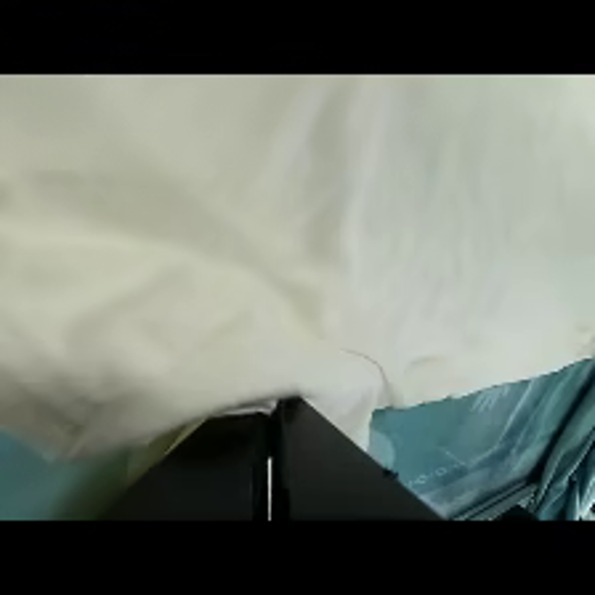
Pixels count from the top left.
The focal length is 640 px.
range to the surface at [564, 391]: 66 centimetres
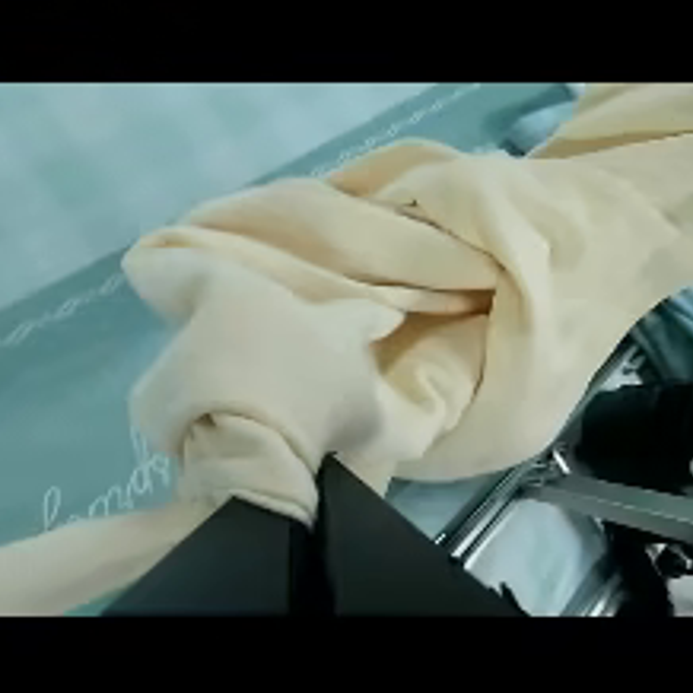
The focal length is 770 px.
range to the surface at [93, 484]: 46 centimetres
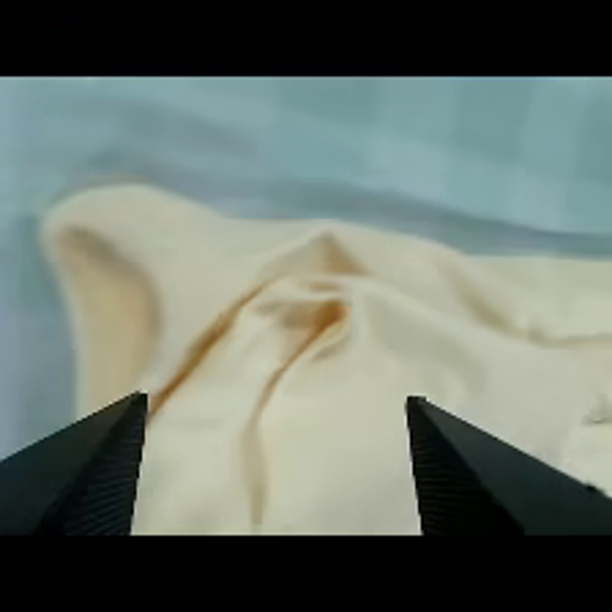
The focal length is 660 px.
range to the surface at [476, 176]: 28 centimetres
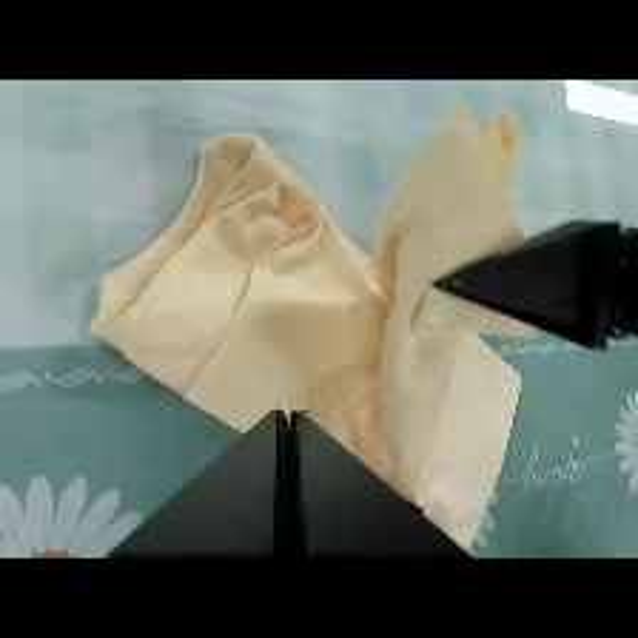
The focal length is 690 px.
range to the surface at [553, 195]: 69 centimetres
